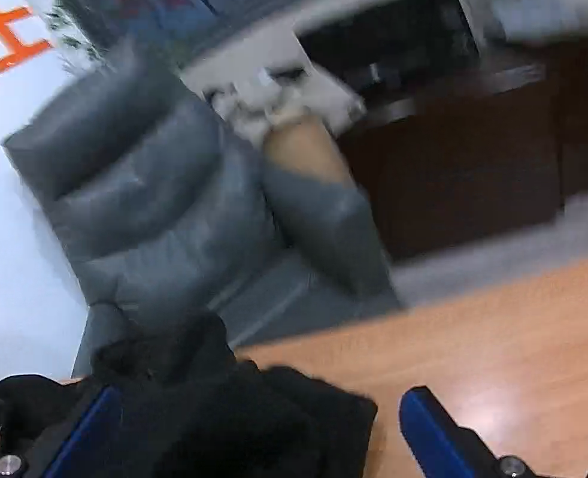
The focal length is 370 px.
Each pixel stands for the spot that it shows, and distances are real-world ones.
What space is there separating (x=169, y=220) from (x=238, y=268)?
0.706 ft

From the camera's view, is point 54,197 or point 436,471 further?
point 54,197

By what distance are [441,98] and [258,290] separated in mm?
688

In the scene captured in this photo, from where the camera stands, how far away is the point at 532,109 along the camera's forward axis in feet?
2.70

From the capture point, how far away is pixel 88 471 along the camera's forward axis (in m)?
0.07

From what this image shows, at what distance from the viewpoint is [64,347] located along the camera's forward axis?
0.93 meters

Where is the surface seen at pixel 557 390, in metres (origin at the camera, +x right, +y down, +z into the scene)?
(0.151, 0.078, 0.152)

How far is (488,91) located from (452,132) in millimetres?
162

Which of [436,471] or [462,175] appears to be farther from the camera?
[462,175]

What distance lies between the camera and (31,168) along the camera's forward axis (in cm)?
77.5

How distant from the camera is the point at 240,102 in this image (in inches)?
41.25

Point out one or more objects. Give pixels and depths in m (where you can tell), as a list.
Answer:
- black garment (225, 450)
- wooden table (541, 343): 0.181 m

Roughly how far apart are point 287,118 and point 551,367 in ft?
3.14

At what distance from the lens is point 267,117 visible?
1.03m

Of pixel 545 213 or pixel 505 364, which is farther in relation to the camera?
pixel 545 213

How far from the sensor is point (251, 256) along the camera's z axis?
3.016 ft

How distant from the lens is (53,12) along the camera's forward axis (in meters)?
1.05

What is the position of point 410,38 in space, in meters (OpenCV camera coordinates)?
(0.339, -0.579, 0.897)
